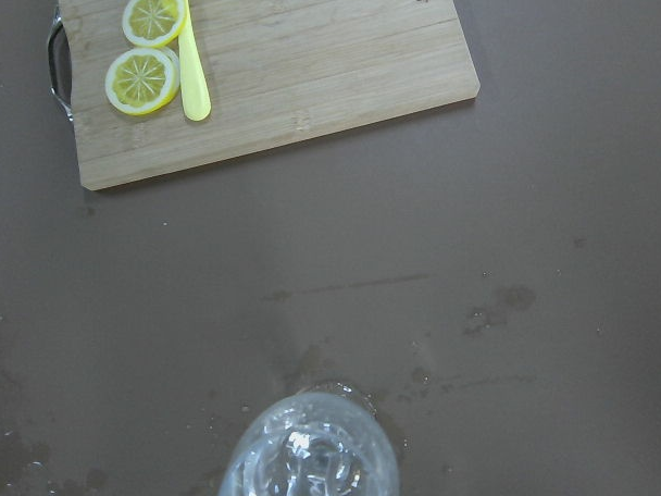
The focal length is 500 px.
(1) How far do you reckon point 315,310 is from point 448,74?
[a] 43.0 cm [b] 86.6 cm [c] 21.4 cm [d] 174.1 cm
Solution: c
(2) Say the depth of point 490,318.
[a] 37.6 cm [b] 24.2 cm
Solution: a
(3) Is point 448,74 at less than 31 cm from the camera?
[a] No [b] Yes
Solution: a
